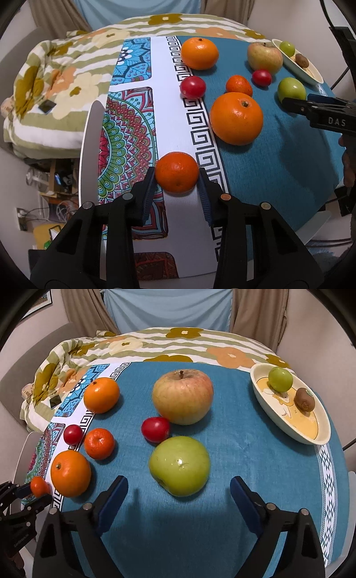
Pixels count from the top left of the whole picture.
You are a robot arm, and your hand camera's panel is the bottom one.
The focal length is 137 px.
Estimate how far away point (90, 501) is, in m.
0.129
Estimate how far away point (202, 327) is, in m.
1.050
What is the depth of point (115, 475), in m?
0.146
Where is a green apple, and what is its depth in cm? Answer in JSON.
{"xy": [179, 465], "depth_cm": 10.3}
